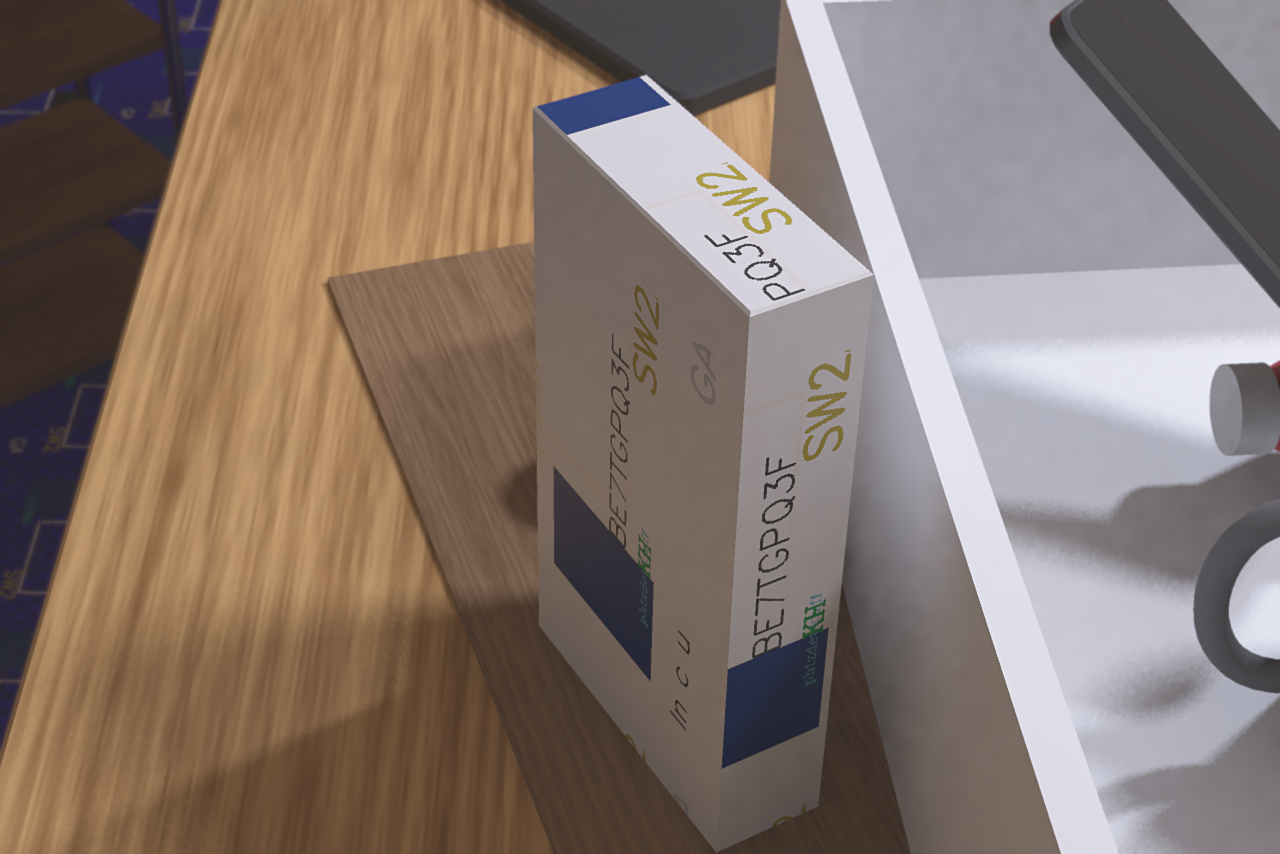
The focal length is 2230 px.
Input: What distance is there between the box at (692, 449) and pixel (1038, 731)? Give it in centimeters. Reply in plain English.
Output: The distance is about 11.3 centimeters.
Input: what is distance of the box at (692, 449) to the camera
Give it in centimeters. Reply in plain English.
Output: The depth is 55.2 centimeters.
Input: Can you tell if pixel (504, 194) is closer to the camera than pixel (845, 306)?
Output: No.
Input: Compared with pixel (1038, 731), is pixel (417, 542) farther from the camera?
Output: Yes.
